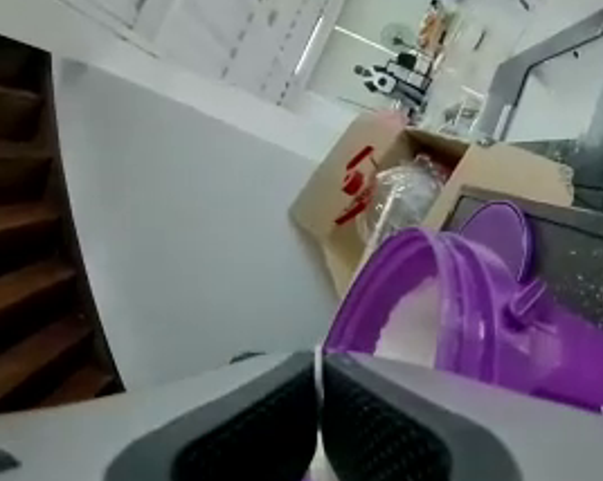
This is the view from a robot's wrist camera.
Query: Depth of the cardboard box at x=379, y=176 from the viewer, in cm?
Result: 80.5 cm
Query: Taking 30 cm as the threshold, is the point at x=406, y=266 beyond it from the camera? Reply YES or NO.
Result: NO
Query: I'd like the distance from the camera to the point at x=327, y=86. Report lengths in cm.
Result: 524.2 cm
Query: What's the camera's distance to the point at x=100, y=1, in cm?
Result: 149.4 cm
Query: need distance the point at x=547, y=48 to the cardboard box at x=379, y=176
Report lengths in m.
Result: 0.771 m
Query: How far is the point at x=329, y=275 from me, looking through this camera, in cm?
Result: 154.2 cm
